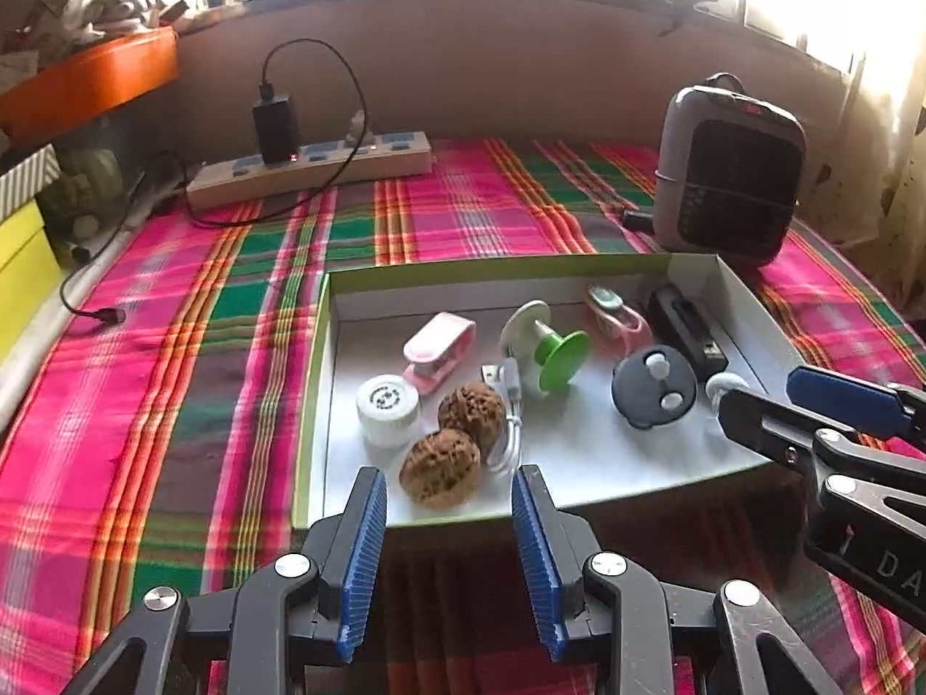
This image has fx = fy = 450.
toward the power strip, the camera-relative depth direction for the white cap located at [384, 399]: farther
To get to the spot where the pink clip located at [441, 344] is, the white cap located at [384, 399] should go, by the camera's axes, 0.9 inches to the right, 0.9 inches up and 0.6 inches forward.
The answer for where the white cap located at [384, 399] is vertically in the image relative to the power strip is down.
